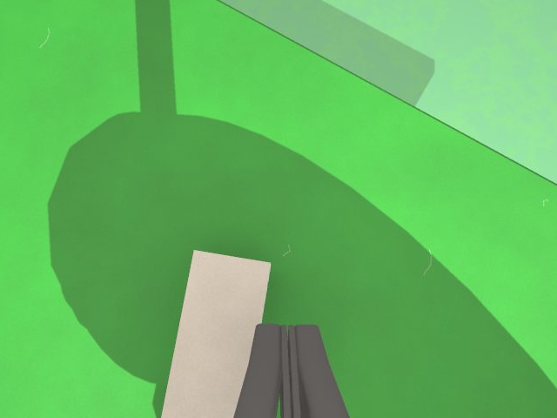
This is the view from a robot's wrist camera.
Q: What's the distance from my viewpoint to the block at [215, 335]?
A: Around 6.2in
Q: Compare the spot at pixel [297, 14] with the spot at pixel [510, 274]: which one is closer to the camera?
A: The spot at pixel [510, 274]
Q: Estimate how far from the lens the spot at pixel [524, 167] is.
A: Around 7.6in
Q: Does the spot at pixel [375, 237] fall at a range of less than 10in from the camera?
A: Yes
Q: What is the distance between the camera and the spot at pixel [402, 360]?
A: Around 7.0in
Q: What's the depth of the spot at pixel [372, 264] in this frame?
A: Around 7.2in
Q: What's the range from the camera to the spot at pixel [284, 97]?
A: Around 7.7in
